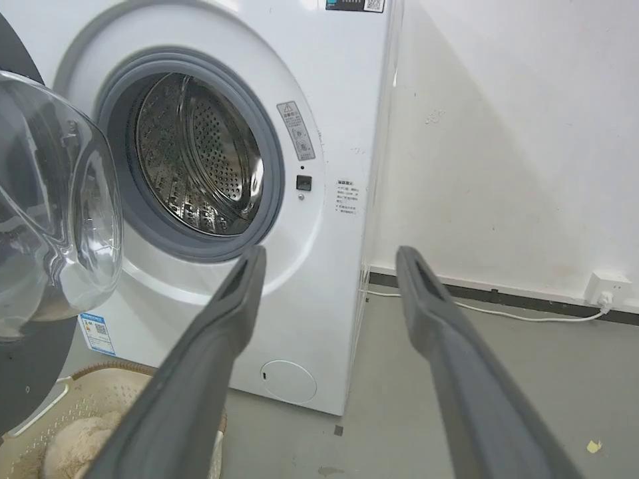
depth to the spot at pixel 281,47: 15.5 inches
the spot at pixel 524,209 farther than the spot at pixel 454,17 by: 5.6 inches
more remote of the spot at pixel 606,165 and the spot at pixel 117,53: the spot at pixel 606,165
